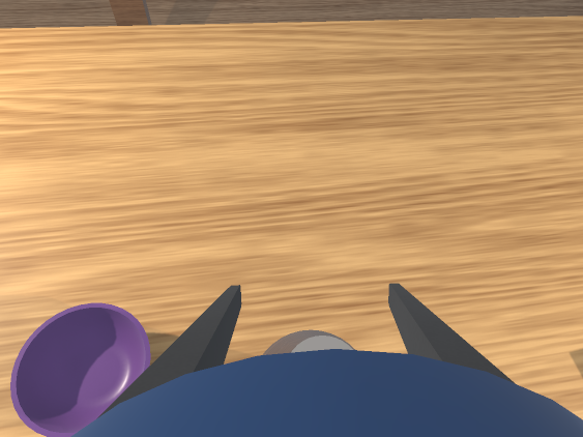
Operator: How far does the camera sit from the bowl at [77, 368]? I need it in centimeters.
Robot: Looks like 27.3 centimeters.
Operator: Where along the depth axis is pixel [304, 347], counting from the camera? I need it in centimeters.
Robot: I'd say 15.9 centimeters.
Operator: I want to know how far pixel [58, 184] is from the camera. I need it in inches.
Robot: The depth is 13.7 inches.
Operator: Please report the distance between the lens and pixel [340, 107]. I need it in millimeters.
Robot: 412 millimeters from the camera.
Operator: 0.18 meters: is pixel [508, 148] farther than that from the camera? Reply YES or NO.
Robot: YES
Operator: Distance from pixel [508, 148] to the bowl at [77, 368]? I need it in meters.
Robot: About 0.403 meters apart.
